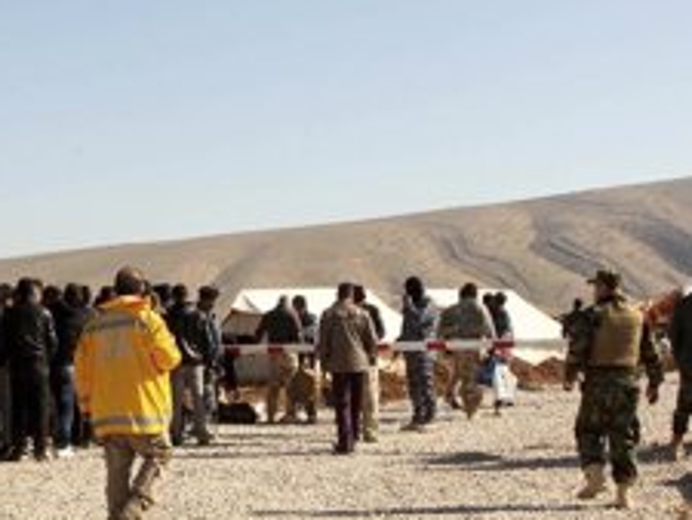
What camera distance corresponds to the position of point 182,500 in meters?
12.7

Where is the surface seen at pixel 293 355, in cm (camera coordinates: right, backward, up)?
(-77, -2200, -139)

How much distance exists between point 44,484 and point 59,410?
366 centimetres

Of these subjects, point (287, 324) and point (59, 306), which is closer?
point (59, 306)

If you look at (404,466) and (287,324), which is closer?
(404,466)

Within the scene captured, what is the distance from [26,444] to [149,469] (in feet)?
25.6

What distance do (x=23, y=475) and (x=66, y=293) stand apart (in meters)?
3.51

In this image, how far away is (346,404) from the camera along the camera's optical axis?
17.0m

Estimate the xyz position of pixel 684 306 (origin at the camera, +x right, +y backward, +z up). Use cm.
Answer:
(331, -1570, -46)

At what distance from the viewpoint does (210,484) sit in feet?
45.7

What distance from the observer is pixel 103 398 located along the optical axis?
10259 mm

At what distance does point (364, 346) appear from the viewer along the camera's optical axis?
1753 centimetres

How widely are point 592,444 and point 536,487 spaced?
127cm

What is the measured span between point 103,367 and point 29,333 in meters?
5.92

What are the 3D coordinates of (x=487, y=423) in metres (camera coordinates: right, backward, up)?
(1.90, -21.19, -2.24)

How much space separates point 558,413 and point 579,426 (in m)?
10.2

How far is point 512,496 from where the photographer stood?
12951 mm

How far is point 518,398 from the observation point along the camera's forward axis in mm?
27034

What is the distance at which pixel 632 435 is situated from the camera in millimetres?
12172

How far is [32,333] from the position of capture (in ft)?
52.6
